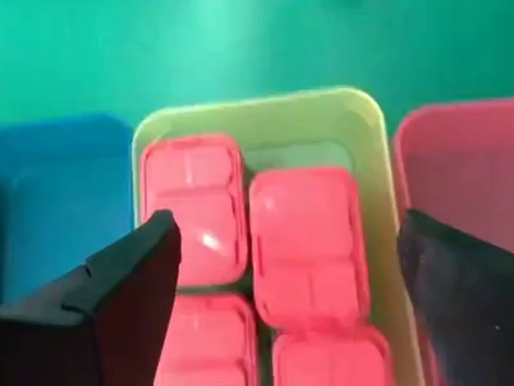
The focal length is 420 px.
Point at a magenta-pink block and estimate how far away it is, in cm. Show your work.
Position in the image: (312, 294)
Edge pixels: (304, 169), (313, 327)
Size in the image = √((313 − 304)² + (327 − 169)²) = 158 px
Real size ≈ 6.5 cm
Depth = focal length × real size ÷ size in the image = 420 × 6.5 ÷ 158 = 17.3 cm
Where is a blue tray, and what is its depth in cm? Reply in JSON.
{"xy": [22, 201], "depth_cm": 28.1}
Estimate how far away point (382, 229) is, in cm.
20.5
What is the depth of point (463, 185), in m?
0.25
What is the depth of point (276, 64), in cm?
27.8
